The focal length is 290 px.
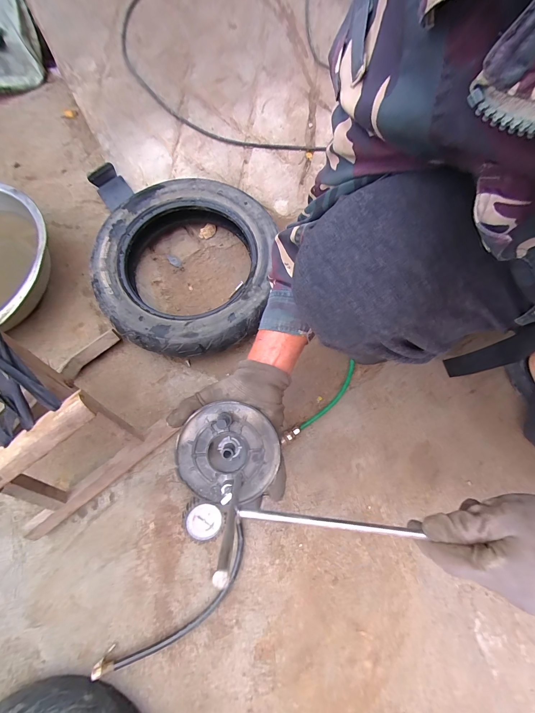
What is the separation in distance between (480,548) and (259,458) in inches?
8.85

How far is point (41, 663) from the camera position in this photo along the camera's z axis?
462 millimetres

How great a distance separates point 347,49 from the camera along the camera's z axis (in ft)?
0.622

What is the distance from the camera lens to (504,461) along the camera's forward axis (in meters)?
0.533

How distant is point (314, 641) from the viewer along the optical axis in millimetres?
476

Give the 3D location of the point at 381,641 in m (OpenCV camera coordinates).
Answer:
(0.191, 0.477, 0.478)

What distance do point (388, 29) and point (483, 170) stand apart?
0.099 m

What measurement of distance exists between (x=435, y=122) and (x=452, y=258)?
7.5 centimetres

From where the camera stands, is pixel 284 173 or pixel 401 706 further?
pixel 284 173

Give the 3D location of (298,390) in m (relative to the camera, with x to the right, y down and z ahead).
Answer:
(0.061, 0.068, 0.563)

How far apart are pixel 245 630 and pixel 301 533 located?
0.573ft

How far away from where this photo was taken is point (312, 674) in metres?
0.466

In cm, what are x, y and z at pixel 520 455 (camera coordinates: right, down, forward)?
(47.5, 18.6, 53.6)

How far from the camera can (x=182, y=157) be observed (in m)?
0.694

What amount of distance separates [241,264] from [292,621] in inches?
27.17

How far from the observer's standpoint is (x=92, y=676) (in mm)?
437

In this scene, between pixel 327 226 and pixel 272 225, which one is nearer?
pixel 327 226

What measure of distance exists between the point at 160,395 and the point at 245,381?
27.2 cm

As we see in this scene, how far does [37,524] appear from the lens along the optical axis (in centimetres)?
47.2

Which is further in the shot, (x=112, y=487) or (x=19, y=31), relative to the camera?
(x=19, y=31)

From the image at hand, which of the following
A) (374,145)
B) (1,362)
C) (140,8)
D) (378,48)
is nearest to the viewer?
(378,48)

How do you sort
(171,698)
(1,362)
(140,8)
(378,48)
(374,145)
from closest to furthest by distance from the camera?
(378,48) → (374,145) → (1,362) → (171,698) → (140,8)

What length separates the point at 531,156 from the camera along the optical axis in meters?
0.146
